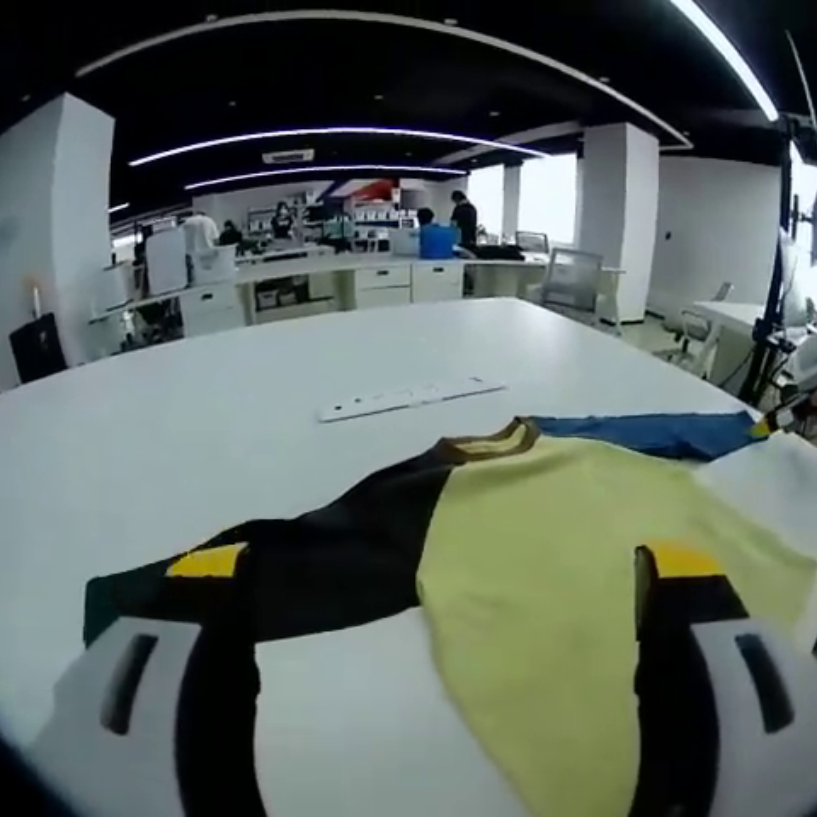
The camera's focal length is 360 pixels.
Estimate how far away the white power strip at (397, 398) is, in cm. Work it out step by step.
Real span ≈ 28.5 cm
Edge pixels: (319, 413), (495, 381)
Apparent span = √((495 - 319)² + (413 - 381)²) = 179 px
Depth = focal length × real span / apparent span = 360 × 28.5 / 179 = 57.3 cm
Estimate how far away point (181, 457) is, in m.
0.382
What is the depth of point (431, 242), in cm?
250.8
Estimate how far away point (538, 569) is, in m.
0.266
